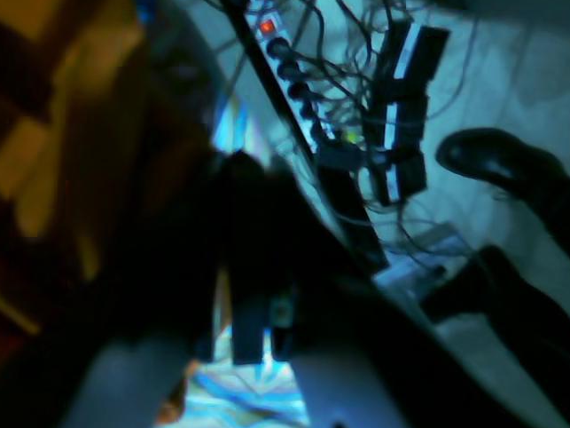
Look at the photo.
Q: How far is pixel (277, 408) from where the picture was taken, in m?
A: Somewhere near 0.218 m.
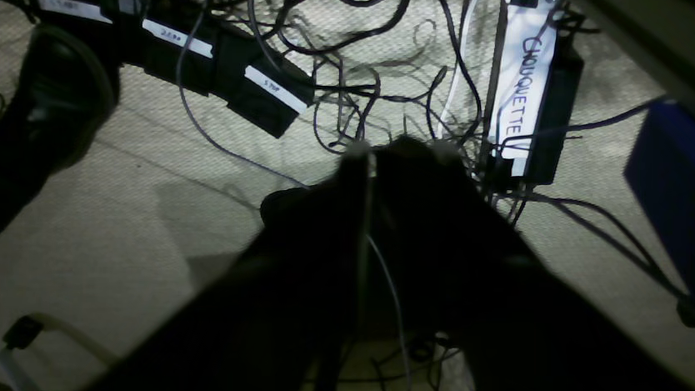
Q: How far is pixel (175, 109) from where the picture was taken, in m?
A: Somewhere near 0.779 m.
